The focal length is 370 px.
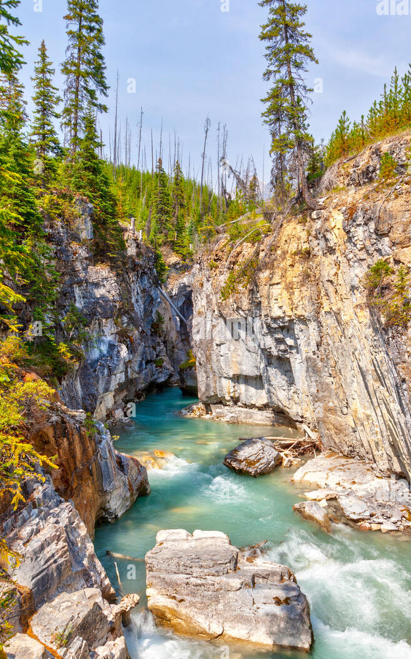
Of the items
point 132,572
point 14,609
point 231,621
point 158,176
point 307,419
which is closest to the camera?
point 14,609

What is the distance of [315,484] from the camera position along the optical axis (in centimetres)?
1518

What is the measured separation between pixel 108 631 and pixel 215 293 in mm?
22369

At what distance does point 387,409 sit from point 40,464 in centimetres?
1154

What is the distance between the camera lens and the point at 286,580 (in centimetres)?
905

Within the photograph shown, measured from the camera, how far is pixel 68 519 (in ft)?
29.2

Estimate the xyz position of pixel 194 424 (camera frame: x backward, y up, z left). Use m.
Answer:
(-26.53, -6.91, 0.77)

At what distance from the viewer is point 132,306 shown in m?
30.0

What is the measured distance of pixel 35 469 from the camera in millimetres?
8987

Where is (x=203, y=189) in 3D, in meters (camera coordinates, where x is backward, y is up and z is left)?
(-66.98, 24.01, 0.15)

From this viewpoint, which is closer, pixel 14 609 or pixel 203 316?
pixel 14 609

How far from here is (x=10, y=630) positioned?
5.76m

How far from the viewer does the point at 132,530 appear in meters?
12.9

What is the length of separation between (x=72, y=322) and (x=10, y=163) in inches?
375

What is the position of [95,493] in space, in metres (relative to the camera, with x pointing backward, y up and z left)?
(-12.78, -5.71, 3.79)

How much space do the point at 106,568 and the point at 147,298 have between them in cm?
2780

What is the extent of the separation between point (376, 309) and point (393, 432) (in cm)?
457

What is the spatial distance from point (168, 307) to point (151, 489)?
2967 cm

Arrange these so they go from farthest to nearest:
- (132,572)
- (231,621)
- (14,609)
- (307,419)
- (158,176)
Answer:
(158,176) > (307,419) > (132,572) > (231,621) > (14,609)

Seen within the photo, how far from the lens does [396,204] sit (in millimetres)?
13351

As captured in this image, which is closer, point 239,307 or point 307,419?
point 307,419

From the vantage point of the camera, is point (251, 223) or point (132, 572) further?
point (251, 223)

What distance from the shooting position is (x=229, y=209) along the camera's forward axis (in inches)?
1303
